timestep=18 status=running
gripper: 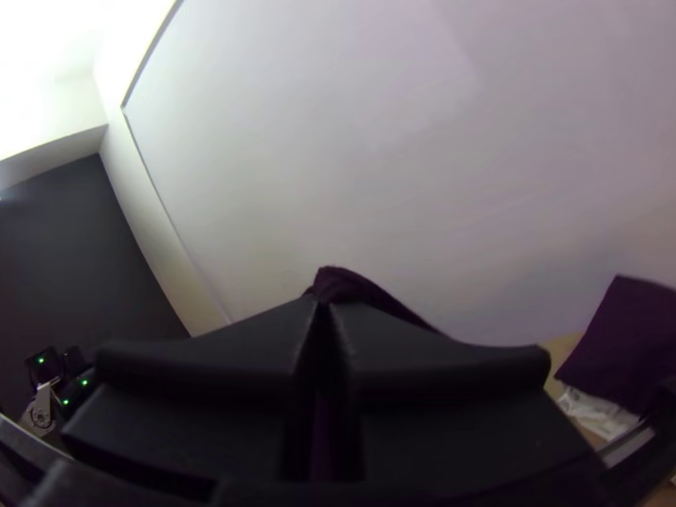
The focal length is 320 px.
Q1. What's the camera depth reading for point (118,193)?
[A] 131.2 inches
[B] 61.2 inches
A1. [B] 61.2 inches

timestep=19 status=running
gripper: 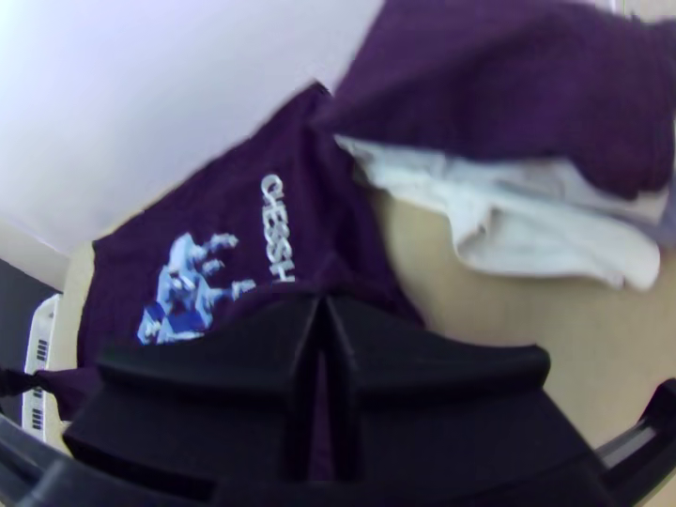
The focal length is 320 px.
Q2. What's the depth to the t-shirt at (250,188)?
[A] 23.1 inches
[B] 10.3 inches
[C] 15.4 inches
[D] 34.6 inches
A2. [C] 15.4 inches

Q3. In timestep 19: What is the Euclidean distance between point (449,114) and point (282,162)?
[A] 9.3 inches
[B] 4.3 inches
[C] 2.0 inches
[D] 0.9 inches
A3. [A] 9.3 inches

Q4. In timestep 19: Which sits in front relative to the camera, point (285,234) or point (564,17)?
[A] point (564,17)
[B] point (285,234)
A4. [A] point (564,17)

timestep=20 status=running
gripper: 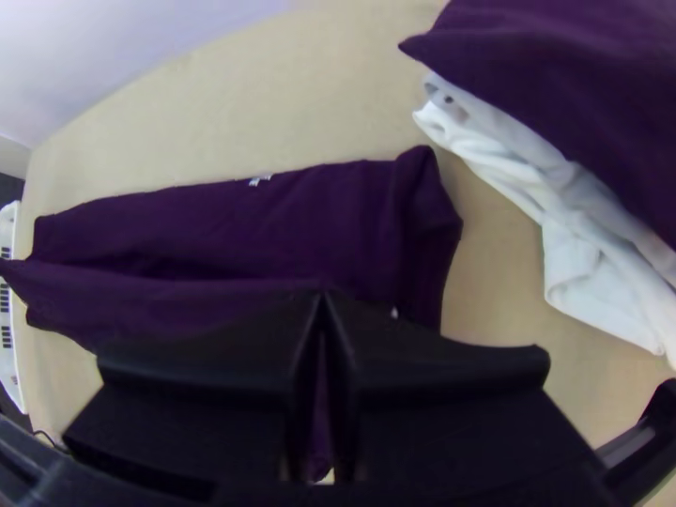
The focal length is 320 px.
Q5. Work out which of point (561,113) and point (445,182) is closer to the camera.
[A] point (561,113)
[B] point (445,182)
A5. [A] point (561,113)

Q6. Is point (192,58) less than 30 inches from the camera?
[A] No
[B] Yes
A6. [B] Yes

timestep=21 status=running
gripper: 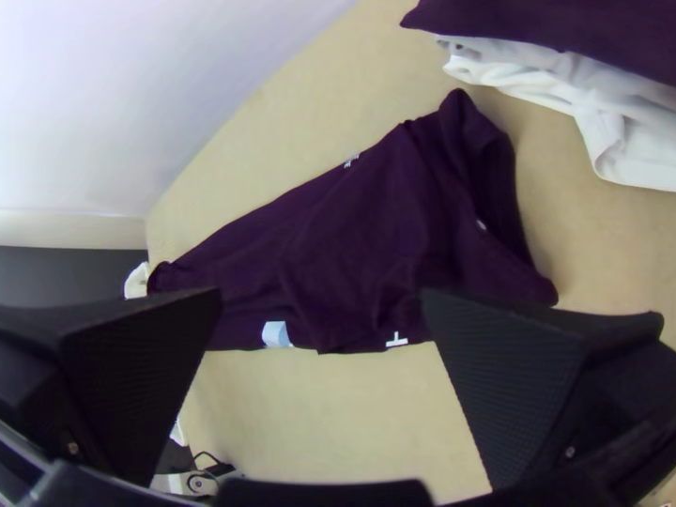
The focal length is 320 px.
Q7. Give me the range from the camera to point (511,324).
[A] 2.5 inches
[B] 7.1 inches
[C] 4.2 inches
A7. [A] 2.5 inches

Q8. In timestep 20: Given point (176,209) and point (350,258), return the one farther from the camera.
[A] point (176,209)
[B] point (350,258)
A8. [A] point (176,209)

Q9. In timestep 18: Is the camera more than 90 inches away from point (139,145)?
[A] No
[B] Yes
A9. [A] No

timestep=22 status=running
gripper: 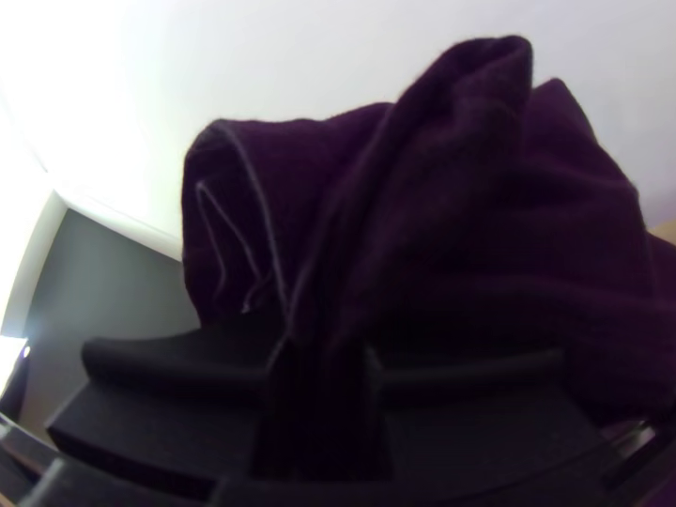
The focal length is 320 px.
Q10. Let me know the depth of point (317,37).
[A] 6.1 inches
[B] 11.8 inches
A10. [B] 11.8 inches

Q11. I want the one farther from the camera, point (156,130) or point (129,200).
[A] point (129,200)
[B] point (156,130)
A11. [A] point (129,200)

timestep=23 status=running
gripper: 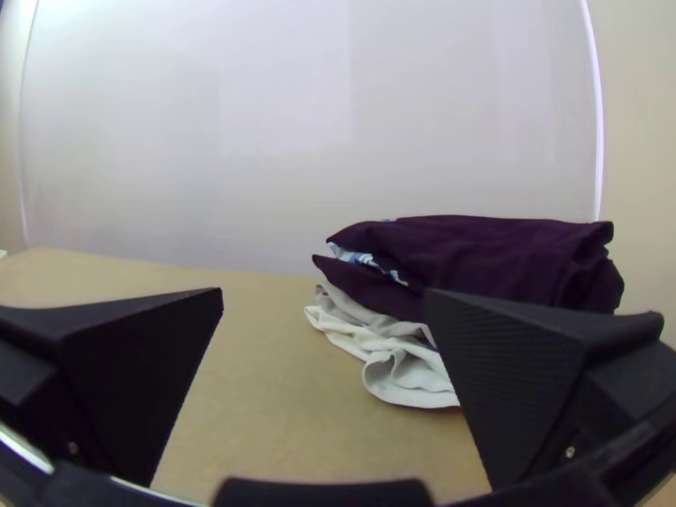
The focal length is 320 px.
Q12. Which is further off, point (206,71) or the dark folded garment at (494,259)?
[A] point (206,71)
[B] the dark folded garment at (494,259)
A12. [A] point (206,71)

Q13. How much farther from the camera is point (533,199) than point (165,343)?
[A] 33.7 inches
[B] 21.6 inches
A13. [B] 21.6 inches

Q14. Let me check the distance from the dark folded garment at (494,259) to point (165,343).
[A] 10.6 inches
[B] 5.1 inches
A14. [A] 10.6 inches

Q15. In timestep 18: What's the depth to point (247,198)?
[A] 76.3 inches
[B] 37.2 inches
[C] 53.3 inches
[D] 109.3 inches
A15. [B] 37.2 inches

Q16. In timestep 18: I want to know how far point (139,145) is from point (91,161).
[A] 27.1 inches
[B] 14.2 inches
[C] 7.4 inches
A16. [A] 27.1 inches

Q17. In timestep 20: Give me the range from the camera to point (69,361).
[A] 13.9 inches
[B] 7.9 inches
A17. [A] 13.9 inches

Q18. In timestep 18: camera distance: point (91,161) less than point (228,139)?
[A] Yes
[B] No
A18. [B] No

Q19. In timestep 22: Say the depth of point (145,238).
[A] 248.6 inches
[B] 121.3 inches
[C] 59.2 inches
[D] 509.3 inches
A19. [C] 59.2 inches

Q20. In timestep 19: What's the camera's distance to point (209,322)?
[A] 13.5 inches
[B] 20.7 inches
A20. [A] 13.5 inches

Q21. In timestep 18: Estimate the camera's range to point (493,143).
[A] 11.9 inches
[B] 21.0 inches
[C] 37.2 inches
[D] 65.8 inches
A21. [B] 21.0 inches

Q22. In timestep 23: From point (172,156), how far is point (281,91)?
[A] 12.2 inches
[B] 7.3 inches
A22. [A] 12.2 inches

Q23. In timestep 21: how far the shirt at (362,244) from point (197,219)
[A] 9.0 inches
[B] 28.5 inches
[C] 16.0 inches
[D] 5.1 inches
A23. [C] 16.0 inches

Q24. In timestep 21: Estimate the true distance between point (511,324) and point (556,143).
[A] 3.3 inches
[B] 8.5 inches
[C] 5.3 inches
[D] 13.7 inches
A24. [B] 8.5 inches

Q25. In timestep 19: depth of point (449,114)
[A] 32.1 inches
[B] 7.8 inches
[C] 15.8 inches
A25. [B] 7.8 inches

